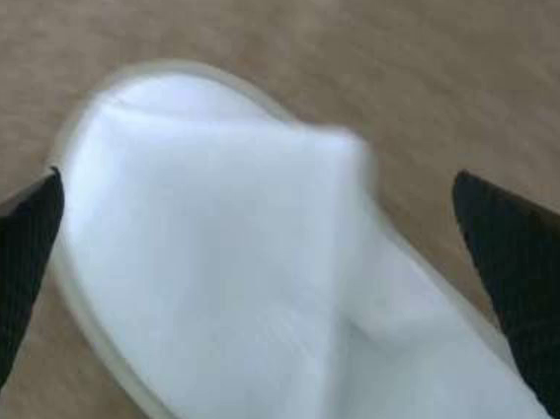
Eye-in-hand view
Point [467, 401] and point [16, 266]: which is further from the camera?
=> point [467, 401]
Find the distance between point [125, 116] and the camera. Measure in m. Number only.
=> 0.202
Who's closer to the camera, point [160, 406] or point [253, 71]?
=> point [160, 406]
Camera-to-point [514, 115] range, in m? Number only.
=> 0.224
